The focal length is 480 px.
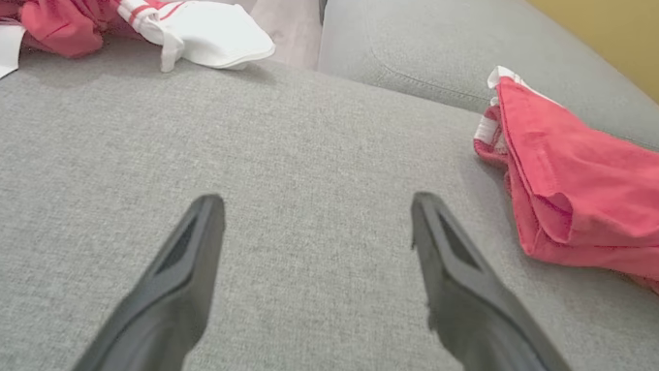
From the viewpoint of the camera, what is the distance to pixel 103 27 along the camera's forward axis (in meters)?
0.337

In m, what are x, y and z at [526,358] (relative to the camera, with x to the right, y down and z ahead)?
(0.028, 0.025, 0.069)

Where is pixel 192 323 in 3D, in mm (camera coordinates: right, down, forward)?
(-23, 24, 81)

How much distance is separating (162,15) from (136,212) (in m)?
0.238

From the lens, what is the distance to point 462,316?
0.081m

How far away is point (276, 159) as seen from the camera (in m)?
0.285

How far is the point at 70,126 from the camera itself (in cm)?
26.3

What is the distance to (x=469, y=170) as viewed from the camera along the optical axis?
337 millimetres

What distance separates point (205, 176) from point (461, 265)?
19.5 centimetres

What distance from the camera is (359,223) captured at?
10.16 inches

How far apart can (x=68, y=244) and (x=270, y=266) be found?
0.088m

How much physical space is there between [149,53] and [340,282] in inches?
10.23

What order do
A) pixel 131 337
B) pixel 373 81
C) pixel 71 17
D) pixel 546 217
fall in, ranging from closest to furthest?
1. pixel 131 337
2. pixel 546 217
3. pixel 71 17
4. pixel 373 81

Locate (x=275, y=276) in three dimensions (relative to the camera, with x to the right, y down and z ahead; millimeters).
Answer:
(-24, 41, 215)

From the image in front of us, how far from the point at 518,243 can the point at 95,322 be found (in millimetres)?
224

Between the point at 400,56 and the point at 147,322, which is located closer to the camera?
the point at 147,322

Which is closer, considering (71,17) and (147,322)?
(147,322)

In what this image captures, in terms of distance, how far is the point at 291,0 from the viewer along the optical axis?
195.2 centimetres

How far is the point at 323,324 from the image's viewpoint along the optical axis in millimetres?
202

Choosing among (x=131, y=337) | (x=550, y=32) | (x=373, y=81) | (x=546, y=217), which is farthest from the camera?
(x=550, y=32)

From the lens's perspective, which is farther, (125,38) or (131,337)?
(125,38)

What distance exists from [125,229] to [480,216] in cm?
20.0

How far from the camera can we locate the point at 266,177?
269 millimetres
